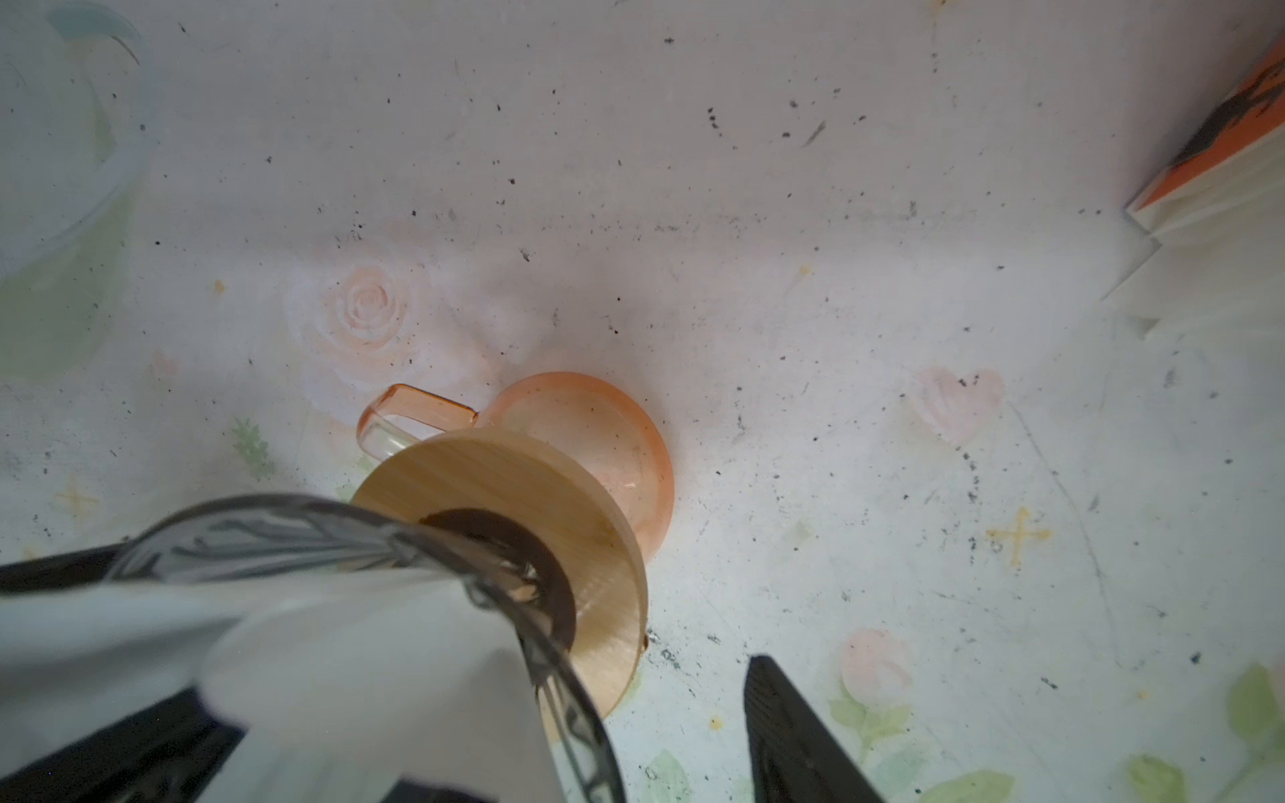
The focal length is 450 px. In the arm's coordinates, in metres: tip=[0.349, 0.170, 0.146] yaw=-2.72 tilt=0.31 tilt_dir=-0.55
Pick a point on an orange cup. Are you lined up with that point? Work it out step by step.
Orange cup: at (591, 430)
Spot straight below the gripper: (625, 682)
Gap right in the image ~ -0.041 m
Gap up in the image ~ 0.018 m
Image right, in the arm's axes = (cos(yaw), sin(yaw)) = (cos(-2.72), sin(-2.72)) = (-0.912, -0.409)
Image up, in the arm's axes = (-sin(yaw), cos(yaw)) = (0.409, -0.912)
Move = gap right * image right + gap up * image up = -0.041 * (-0.912, -0.409) + 0.018 * (0.409, -0.912) = (0.045, 0.000) m
New position = tip + move = (0.349, 0.170) + (0.045, 0.000) = (0.394, 0.170) m
Length of the move = sqrt(0.045**2 + 0.000**2) = 0.045 m
Lined up (within 0.02 m)? 0.045 >= 0.02, so no
